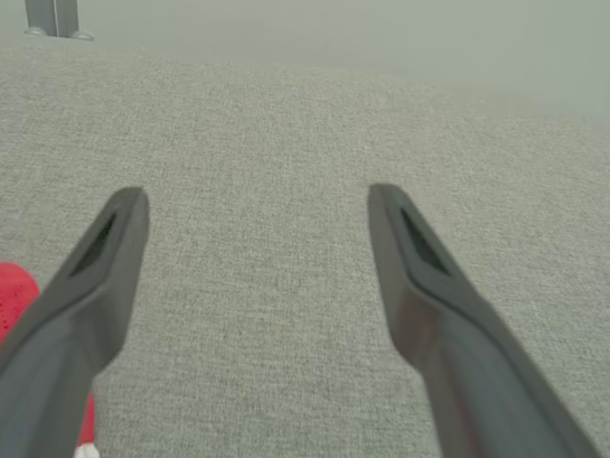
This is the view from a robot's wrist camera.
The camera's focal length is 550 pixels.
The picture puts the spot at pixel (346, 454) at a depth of 21 centimetres.
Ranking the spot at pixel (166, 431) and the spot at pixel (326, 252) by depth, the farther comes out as the spot at pixel (326, 252).
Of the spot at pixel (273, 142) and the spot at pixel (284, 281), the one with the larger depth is the spot at pixel (273, 142).
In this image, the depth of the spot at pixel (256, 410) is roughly 21 centimetres.
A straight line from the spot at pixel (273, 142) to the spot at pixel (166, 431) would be 19 centimetres long.
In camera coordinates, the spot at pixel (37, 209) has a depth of 26 centimetres.
